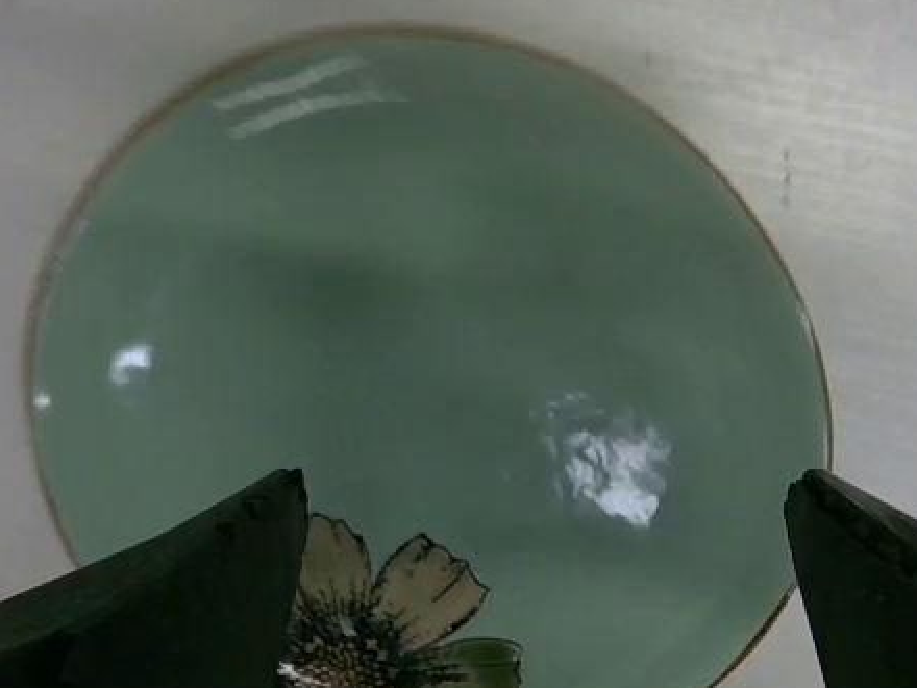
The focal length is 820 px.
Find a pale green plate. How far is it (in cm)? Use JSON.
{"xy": [413, 267], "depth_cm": 20.4}
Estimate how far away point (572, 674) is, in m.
0.23
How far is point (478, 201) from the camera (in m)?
0.20
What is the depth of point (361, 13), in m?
0.19
